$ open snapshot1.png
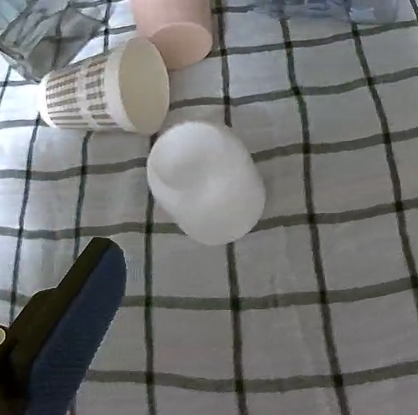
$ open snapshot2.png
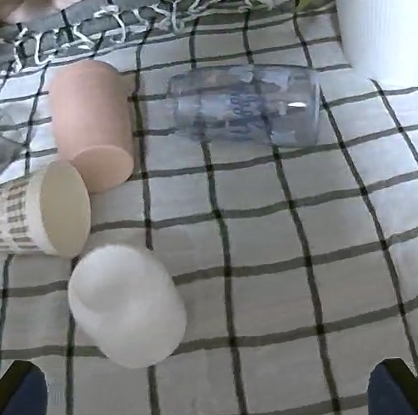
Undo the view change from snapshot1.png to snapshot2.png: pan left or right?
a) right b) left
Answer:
b) left
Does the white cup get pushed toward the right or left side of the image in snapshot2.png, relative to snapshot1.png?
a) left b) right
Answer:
a) left
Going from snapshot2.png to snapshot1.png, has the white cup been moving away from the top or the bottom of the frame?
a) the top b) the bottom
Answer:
b) the bottom
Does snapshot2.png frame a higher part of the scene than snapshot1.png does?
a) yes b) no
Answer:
a) yes
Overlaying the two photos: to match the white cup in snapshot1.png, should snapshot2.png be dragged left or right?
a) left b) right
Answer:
b) right
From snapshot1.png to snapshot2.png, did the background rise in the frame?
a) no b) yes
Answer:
a) no
